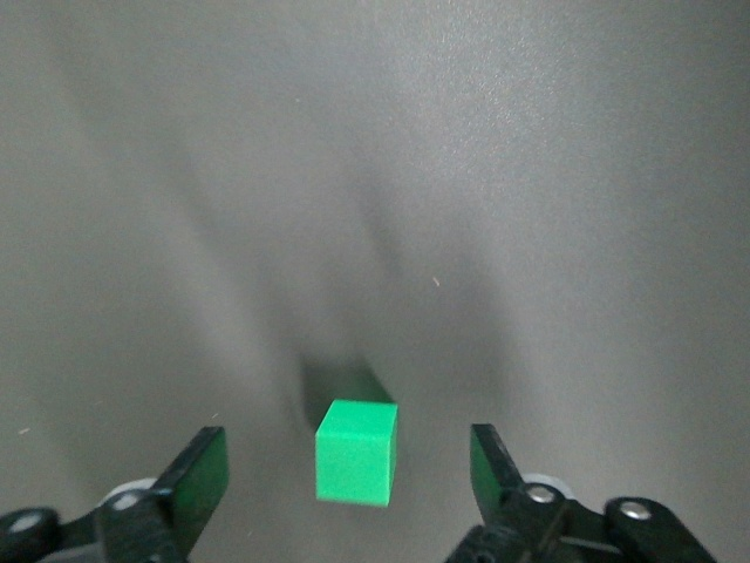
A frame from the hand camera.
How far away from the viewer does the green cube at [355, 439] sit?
approx. 21.0 cm

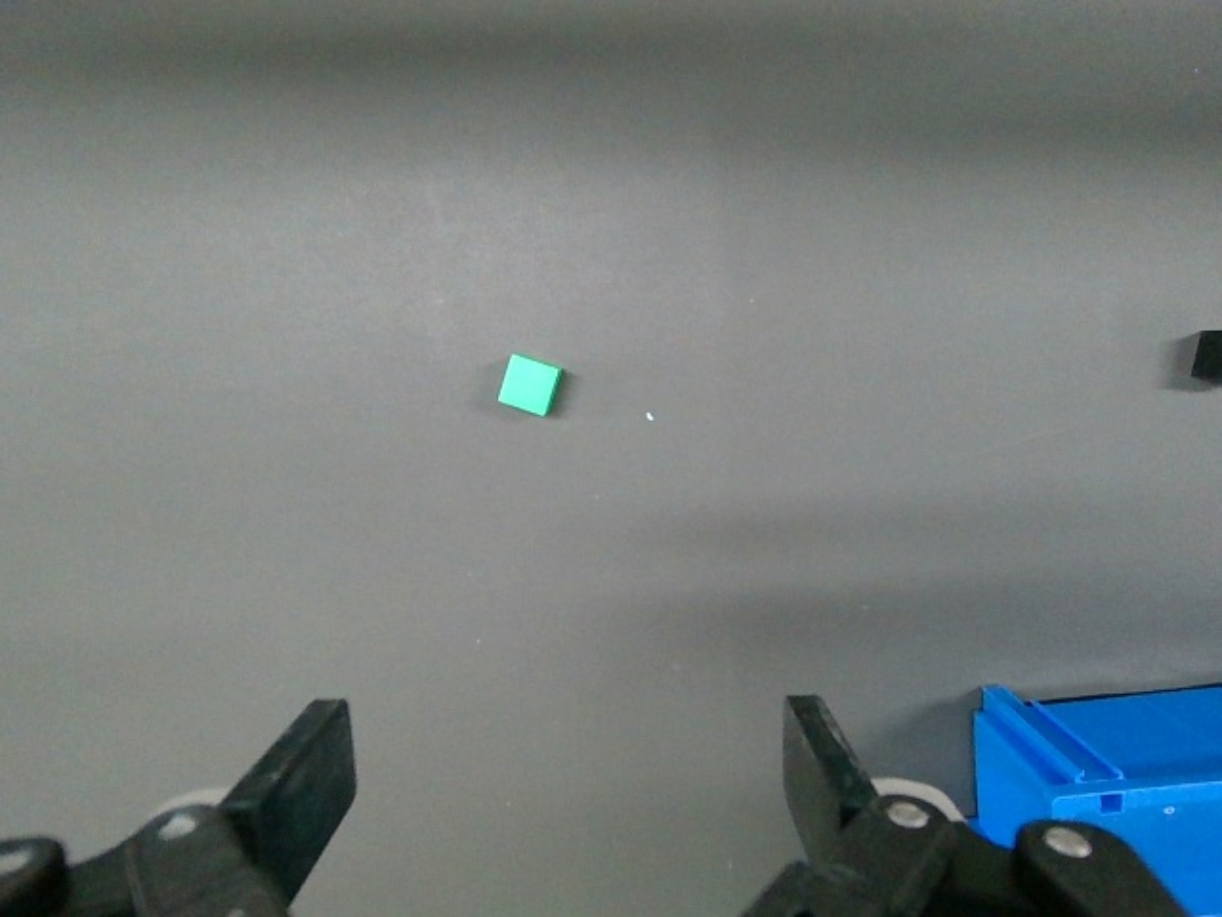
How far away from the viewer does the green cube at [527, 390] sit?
approx. 53.4 cm

